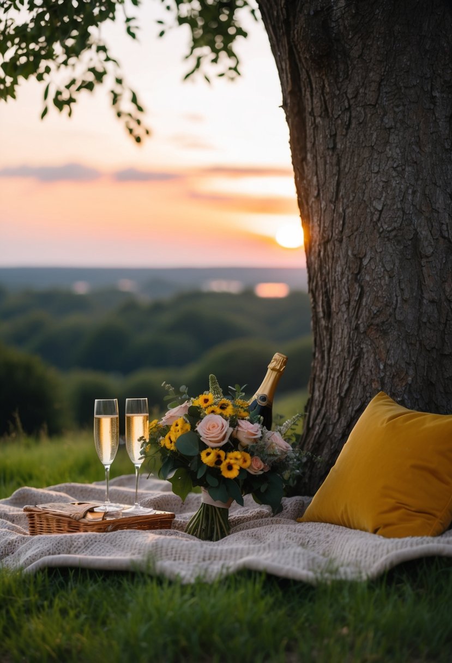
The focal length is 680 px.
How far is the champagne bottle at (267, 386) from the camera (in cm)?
342.6
